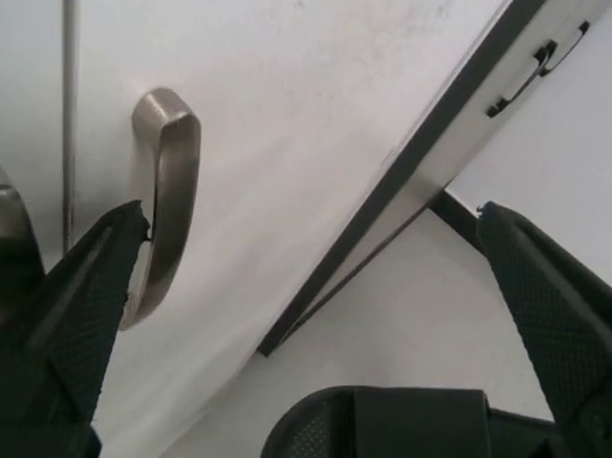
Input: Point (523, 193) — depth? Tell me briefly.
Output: 1045 mm or so.
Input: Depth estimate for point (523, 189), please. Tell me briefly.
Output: Around 1045 mm.
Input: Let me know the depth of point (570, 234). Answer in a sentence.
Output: The depth is 1031 mm.
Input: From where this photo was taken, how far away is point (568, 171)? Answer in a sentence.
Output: Its depth is about 984 mm.
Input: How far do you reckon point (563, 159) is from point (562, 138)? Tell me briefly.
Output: Best guess: 46 mm.
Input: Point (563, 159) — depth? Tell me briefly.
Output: Depth: 976 mm.
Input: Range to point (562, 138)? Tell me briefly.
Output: About 957 mm from the camera.
